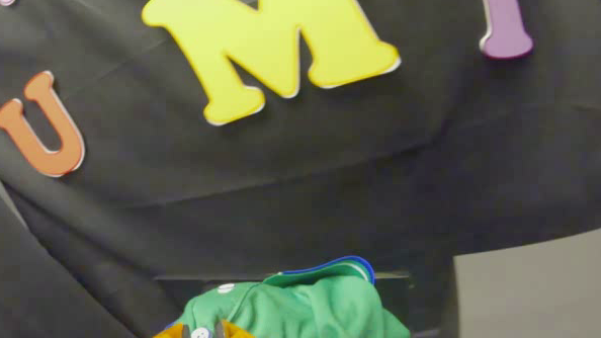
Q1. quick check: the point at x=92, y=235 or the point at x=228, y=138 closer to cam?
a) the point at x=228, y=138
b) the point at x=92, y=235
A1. a

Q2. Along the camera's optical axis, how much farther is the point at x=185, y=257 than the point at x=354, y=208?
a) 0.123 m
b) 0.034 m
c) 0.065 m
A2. a

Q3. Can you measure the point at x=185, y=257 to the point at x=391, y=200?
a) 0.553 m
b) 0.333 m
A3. a

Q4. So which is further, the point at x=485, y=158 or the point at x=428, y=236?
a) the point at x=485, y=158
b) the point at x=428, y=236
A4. b

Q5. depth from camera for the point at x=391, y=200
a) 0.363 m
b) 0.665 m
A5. b

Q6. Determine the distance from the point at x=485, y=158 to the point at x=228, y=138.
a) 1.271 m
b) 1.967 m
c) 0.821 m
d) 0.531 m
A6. d

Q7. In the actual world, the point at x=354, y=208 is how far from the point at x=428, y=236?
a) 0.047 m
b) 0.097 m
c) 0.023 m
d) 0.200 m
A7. d

